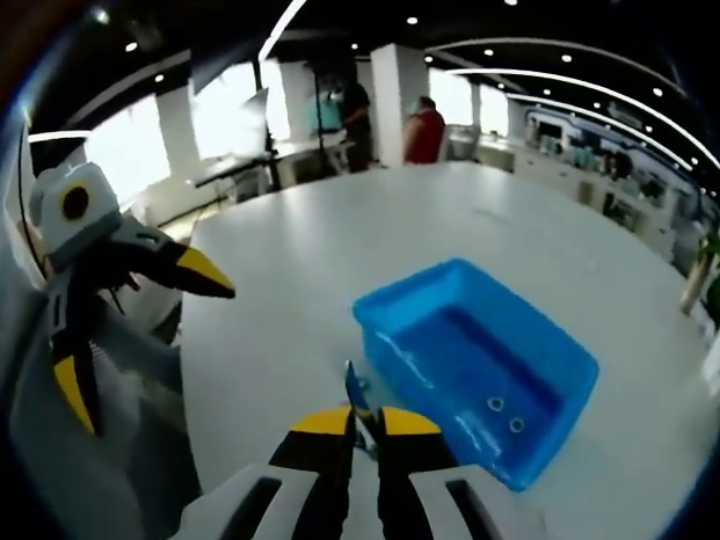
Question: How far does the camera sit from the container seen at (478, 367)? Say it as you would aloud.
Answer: Seven inches.

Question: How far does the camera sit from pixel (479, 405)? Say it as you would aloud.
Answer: Six inches.

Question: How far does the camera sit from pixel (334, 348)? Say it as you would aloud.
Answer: Eight inches.

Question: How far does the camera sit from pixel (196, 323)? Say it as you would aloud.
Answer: Ten inches.

